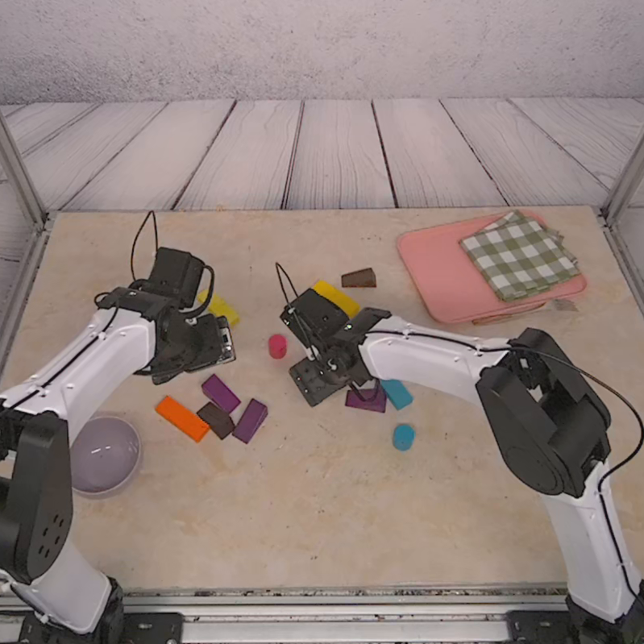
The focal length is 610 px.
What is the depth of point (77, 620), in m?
0.609
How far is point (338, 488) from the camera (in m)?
0.878
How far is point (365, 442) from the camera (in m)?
0.920
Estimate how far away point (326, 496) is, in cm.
87.1
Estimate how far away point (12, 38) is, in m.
0.986
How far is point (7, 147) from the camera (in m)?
1.120
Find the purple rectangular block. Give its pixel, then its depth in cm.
(253, 418), 93.6 cm
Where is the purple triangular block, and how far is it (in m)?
(218, 392), 0.973 m
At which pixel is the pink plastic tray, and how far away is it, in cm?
(483, 270), 112.5 cm
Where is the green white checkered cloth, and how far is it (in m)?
(521, 258), 1.139 m
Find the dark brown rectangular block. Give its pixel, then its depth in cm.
(218, 422), 93.2 cm
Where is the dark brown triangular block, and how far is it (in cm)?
(365, 279), 112.3 cm
